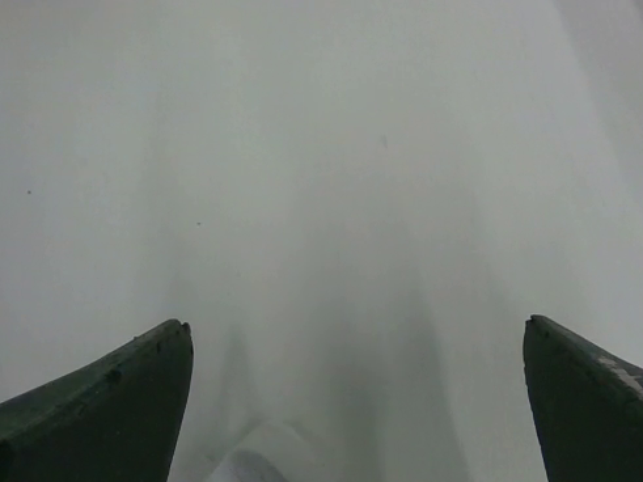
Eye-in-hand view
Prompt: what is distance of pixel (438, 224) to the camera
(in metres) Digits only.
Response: 0.210

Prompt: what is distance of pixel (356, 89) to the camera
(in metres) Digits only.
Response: 0.237

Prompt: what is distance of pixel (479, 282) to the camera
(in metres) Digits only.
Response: 0.200

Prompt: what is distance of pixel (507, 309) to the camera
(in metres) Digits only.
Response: 0.196

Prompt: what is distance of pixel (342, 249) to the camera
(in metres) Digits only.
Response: 0.208

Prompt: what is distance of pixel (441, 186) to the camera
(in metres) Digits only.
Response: 0.217

